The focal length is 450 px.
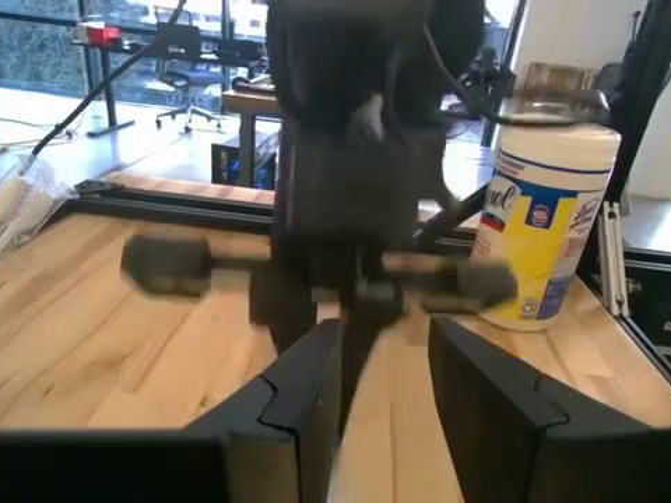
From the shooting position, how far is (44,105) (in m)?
4.281

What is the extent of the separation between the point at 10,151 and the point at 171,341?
150.19 inches

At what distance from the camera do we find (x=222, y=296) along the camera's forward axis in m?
0.485

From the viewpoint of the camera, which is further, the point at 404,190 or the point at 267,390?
the point at 404,190

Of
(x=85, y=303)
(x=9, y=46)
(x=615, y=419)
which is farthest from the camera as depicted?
(x=9, y=46)

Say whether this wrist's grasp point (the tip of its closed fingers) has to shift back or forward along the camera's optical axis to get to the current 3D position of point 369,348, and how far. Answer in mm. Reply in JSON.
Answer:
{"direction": "forward", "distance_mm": 101}

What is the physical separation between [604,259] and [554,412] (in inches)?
22.95

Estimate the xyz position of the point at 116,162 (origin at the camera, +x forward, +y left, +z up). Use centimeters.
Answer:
(329.3, 157.2, 63.8)

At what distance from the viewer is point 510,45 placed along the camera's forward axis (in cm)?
383.0

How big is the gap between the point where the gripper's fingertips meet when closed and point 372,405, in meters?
0.273

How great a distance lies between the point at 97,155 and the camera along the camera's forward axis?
11.092 feet

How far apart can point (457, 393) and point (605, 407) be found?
0.028 meters

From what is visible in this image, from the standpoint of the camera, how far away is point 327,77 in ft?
0.609

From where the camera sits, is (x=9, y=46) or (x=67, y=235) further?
(x=9, y=46)

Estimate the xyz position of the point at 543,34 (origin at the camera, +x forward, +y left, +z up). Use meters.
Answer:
(3.761, -1.755, 1.836)

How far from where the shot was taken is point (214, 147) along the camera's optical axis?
7.853ft

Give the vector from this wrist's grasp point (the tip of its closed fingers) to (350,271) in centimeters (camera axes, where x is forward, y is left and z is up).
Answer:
(9.8, 0.6, 1.1)

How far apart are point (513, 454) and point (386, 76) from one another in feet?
0.520

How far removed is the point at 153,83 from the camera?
420.2 cm

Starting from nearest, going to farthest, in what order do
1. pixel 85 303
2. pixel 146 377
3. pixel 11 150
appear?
1. pixel 146 377
2. pixel 85 303
3. pixel 11 150

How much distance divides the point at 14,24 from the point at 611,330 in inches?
209.50

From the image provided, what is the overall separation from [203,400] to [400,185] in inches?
9.80

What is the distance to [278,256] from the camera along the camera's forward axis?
211 millimetres

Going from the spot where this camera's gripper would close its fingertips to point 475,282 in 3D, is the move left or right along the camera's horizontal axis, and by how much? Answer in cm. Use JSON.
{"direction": "right", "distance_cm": 5.4}

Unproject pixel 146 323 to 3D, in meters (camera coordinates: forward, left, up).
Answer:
(0.433, 0.180, -0.068)

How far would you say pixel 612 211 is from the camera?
56.9cm

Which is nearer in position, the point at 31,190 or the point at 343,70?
the point at 343,70
